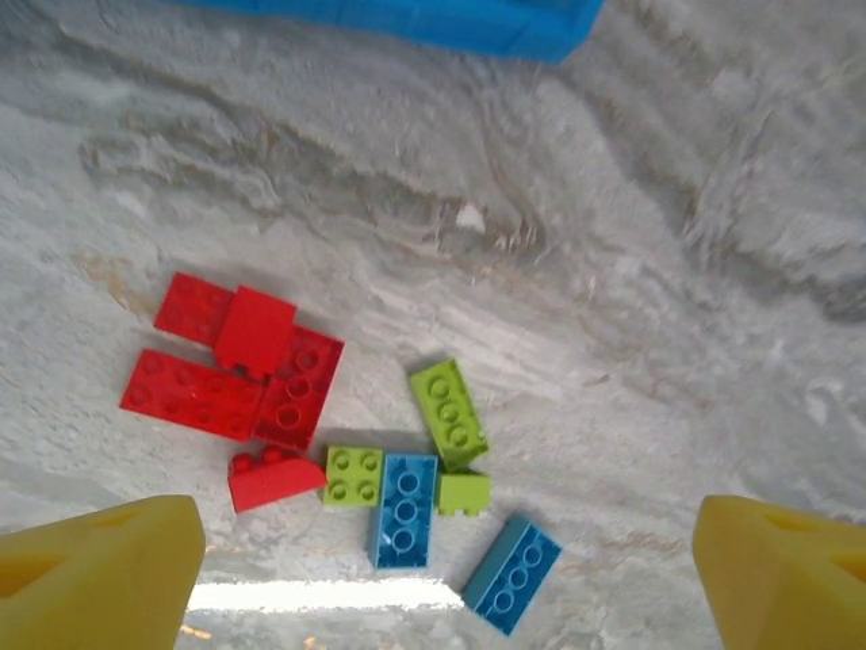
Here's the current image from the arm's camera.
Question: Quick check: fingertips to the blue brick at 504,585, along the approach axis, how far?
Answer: 0.159 m

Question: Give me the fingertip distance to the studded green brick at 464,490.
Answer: 0.224 m

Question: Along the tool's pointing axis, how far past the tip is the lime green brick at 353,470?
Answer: 0.164 m

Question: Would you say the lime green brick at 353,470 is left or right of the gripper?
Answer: Left

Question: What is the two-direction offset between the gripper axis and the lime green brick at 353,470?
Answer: Left 0.051 m, down 0.129 m

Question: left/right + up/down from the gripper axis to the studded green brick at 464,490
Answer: Right 0.011 m, down 0.147 m

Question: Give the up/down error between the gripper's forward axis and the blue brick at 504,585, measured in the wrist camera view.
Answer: Down 0.216 m

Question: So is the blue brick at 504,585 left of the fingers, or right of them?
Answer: Right

